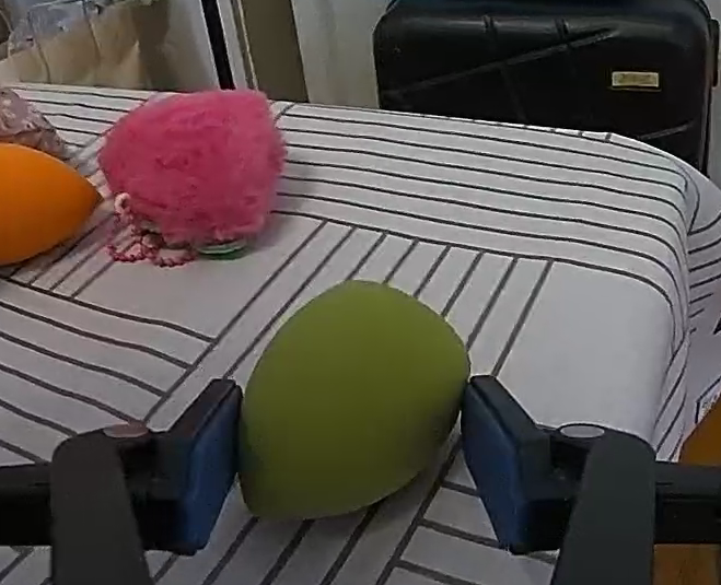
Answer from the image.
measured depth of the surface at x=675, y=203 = 0.244 metres
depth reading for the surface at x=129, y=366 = 0.207 metres
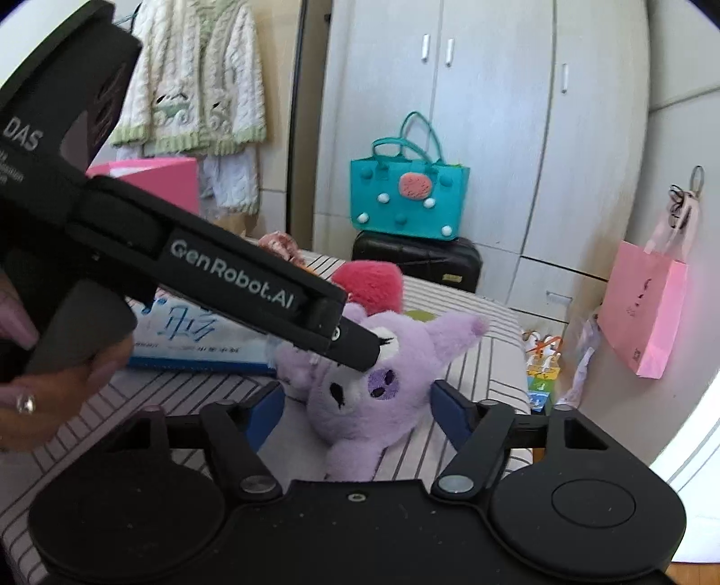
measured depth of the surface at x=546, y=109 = 0.735 metres
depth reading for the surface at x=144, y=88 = 0.660 metres
